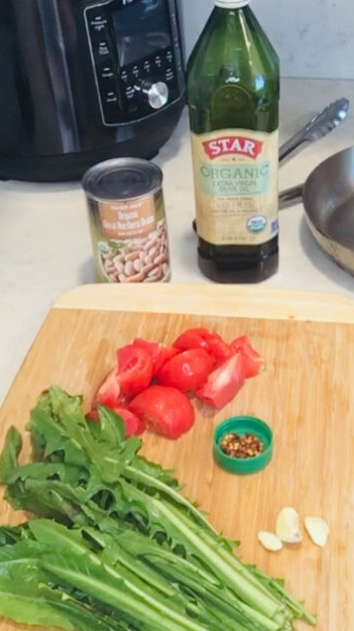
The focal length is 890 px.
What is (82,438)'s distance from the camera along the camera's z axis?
0.67 meters

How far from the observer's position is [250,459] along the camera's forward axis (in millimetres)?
683

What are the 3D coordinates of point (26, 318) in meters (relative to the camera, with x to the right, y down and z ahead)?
(-0.15, 0.00, 0.88)

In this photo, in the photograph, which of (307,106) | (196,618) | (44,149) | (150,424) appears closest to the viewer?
(196,618)

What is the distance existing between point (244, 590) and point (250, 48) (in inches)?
17.7

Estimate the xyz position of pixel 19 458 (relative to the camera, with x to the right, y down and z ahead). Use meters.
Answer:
(-0.13, 0.12, 0.72)

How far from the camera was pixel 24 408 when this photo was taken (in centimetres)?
76

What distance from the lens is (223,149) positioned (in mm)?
788

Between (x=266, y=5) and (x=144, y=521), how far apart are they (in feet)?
2.62

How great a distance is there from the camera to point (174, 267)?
0.93 metres

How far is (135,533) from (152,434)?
13cm

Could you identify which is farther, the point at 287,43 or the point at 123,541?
the point at 287,43

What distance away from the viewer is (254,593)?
582 mm

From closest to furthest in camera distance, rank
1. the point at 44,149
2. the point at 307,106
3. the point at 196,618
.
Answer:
the point at 196,618 → the point at 44,149 → the point at 307,106

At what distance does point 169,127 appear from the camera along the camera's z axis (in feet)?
3.47

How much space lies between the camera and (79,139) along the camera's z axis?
3.22ft

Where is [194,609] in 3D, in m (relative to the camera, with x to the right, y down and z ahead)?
(0.01, 0.19, 0.59)

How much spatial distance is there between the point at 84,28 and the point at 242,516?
53cm

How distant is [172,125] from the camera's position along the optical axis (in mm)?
1066

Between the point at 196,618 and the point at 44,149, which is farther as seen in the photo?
the point at 44,149

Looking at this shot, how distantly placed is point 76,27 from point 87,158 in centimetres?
15

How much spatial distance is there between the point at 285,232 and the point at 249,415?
0.28 metres
